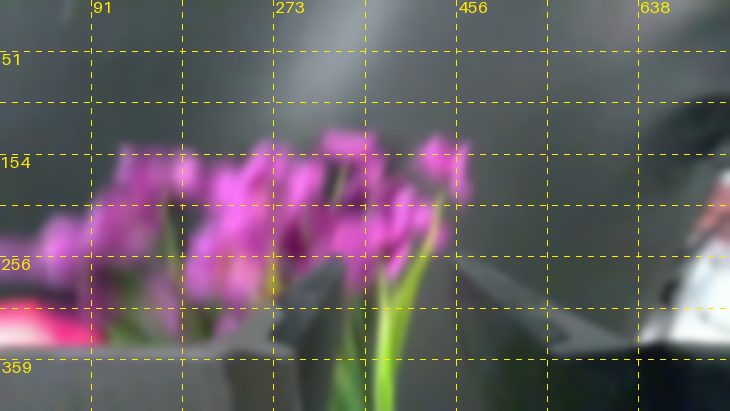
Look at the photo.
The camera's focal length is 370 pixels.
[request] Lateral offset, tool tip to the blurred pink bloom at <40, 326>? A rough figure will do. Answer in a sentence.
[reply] It comes to 0.16 meters left.
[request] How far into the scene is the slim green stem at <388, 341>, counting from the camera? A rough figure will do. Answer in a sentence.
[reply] Its depth is about 0.23 meters.
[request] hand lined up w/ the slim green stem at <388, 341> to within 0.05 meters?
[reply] nope
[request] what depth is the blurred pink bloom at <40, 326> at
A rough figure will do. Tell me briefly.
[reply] 0.17 meters.
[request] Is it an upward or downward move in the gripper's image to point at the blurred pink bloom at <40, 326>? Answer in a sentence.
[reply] The answer is down.
